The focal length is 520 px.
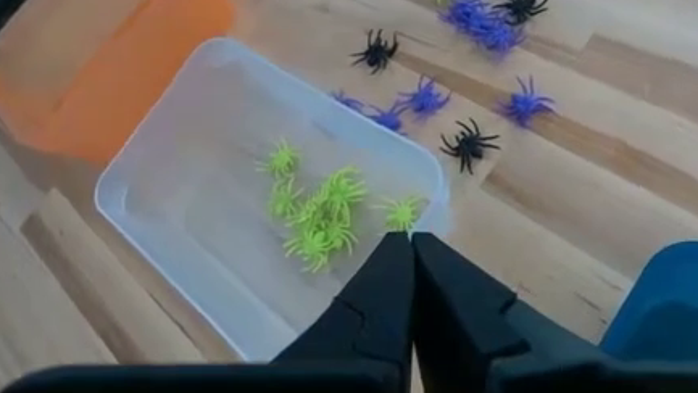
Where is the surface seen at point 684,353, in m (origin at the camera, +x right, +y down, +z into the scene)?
(0.145, 0.068, 0.224)

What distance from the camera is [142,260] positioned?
1.217 feet

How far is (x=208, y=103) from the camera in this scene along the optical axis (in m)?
0.343

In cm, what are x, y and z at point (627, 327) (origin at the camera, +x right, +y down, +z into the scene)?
(12.6, 5.9, 23.5)

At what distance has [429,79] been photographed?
32.6 centimetres

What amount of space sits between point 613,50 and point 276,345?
0.257 m

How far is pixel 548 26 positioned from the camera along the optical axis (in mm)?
306

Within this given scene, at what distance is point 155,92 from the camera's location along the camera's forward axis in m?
0.399

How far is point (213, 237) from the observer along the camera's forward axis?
0.352m

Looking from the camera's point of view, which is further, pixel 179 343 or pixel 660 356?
pixel 179 343

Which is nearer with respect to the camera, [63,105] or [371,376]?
[371,376]

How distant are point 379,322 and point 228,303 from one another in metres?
0.281

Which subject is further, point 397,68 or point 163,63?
point 163,63

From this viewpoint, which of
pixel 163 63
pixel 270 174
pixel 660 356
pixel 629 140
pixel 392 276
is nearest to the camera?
pixel 392 276

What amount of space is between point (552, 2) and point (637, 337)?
198 mm

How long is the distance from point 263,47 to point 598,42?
23.3cm

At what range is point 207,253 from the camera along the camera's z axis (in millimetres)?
350

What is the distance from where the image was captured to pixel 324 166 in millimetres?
334

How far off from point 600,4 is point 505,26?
5.6 cm

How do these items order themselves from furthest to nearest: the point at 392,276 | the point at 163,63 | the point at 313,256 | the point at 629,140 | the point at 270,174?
the point at 163,63
the point at 270,174
the point at 313,256
the point at 629,140
the point at 392,276

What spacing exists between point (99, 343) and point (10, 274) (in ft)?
0.384

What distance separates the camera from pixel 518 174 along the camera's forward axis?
0.287 meters

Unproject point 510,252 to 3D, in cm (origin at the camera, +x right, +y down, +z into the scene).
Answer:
(8.5, 2.9, 27.6)
